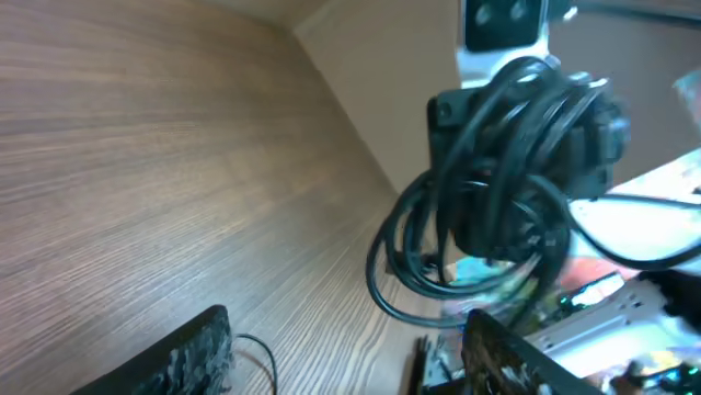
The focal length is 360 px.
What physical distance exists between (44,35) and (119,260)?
0.23 m

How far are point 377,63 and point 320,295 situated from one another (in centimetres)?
67.5

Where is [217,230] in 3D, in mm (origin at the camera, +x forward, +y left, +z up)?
(392, 148, -36)

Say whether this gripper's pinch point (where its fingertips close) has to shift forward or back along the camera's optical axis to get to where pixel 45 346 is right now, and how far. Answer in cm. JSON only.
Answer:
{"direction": "forward", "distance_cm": 13.0}

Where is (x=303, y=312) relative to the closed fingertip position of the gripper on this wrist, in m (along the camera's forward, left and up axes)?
(0.345, 0.057, -0.107)

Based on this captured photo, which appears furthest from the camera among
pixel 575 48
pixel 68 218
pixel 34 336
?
pixel 575 48

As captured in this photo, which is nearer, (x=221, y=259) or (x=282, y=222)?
(x=221, y=259)

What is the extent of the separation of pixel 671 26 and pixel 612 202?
0.70 m

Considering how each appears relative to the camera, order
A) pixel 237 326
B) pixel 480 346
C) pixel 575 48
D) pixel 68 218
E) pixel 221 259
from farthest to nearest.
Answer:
1. pixel 575 48
2. pixel 221 259
3. pixel 237 326
4. pixel 68 218
5. pixel 480 346

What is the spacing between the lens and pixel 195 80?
494mm

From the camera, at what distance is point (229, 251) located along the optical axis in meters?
0.39

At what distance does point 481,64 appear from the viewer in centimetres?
20.8

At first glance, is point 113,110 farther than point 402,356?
No

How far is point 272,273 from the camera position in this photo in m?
0.43

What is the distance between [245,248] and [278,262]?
52 millimetres

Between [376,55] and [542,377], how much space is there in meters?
0.96

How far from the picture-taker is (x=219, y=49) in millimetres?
589

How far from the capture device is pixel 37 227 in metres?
0.25

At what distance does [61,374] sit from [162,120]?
10.81 inches

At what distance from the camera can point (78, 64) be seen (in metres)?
0.35

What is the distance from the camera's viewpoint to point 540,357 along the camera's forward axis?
67mm

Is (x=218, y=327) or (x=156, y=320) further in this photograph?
(x=156, y=320)

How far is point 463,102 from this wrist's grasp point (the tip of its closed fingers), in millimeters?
150

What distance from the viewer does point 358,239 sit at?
0.66 meters

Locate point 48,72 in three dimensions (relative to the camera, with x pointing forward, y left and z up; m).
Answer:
(0.321, 0.276, 0.115)

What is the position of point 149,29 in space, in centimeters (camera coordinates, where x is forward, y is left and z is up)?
(46.8, 26.8, 22.5)

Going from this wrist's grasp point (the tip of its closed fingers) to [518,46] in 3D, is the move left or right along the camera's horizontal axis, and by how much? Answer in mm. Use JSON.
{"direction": "right", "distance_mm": 96}
